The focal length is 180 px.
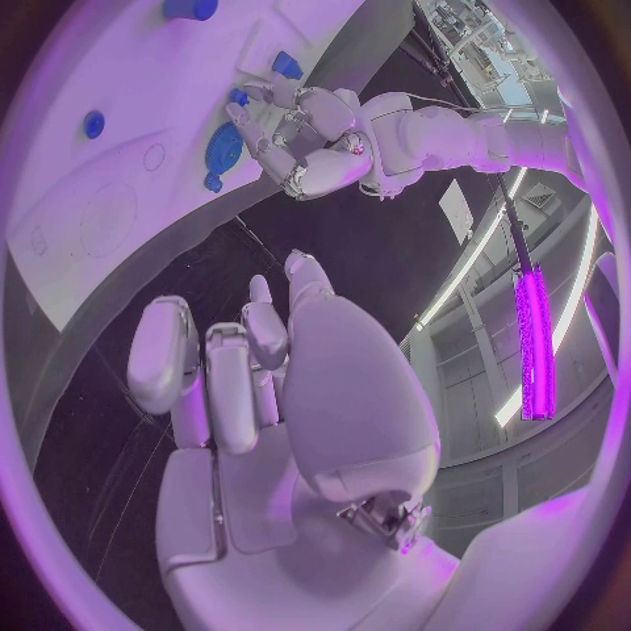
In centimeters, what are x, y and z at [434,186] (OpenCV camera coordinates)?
(75.7, -62.2, 80.3)

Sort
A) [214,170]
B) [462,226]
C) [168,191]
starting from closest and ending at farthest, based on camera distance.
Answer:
[168,191]
[214,170]
[462,226]

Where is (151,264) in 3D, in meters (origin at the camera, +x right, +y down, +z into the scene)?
(-0.223, -0.057, 0.191)

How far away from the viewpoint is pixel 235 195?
0.306 m

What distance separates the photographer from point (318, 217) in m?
0.968

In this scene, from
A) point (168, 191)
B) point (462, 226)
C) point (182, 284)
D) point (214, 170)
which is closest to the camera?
point (168, 191)

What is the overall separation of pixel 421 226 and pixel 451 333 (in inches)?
92.86

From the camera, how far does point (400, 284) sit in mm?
1008

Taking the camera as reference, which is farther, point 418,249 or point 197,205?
point 418,249

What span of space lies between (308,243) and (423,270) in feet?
2.405

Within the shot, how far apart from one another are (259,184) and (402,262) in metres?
0.908

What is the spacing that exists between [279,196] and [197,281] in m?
0.601

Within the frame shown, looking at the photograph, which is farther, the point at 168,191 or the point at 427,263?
the point at 427,263

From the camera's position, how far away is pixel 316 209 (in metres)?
0.955

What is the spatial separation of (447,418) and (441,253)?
2.279 m

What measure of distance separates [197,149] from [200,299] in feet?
2.089

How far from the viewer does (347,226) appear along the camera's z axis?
0.959 meters

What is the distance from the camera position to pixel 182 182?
0.518 feet

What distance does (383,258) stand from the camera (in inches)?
38.59

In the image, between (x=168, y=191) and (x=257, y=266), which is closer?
(x=168, y=191)

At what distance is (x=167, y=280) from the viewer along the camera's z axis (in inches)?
23.12

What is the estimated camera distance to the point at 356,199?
903mm

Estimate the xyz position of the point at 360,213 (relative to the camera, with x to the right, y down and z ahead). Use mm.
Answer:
(296, -462, 924)
